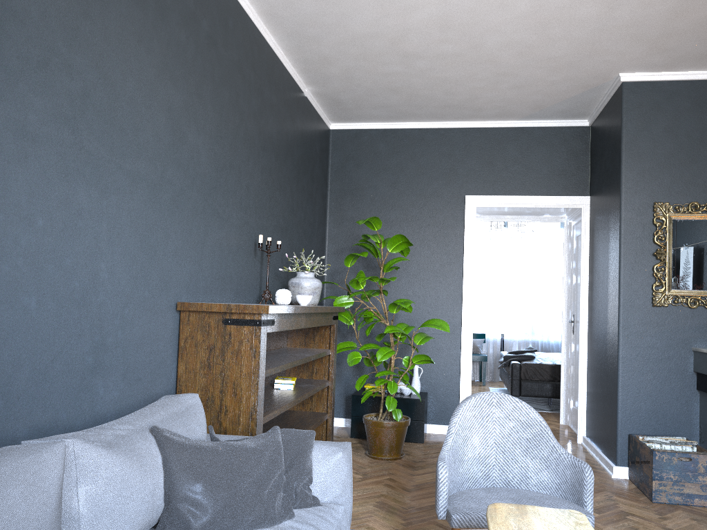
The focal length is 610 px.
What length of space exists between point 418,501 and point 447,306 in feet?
8.01

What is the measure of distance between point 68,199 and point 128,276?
48cm

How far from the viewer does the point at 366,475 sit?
4287 mm

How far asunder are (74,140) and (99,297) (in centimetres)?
58

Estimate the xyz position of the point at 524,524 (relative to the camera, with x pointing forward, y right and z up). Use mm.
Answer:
(1841, 514, -750)

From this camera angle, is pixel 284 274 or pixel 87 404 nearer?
pixel 87 404

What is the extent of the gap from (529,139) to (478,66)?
149 cm

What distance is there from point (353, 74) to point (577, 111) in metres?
2.13

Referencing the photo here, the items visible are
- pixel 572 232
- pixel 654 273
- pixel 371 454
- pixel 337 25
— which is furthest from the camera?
pixel 572 232

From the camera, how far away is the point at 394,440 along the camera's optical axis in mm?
4715

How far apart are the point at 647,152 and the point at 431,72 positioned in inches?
68.1

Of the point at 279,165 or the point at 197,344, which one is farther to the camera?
the point at 279,165

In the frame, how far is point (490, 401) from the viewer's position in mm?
2772

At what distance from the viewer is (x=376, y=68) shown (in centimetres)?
468

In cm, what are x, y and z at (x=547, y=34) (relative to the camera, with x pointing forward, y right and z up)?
(401, 127, 157)

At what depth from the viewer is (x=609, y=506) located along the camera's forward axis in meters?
3.79

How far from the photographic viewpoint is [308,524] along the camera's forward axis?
7.09 feet

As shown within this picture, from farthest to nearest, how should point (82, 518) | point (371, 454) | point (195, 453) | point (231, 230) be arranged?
1. point (371, 454)
2. point (231, 230)
3. point (195, 453)
4. point (82, 518)

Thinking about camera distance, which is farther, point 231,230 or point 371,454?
point 371,454

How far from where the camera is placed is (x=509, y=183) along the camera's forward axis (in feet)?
19.2

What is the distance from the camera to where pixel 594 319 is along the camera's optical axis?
5360 mm

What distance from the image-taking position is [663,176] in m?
4.54

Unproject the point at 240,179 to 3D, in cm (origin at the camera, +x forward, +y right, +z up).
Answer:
(372, -69, 58)
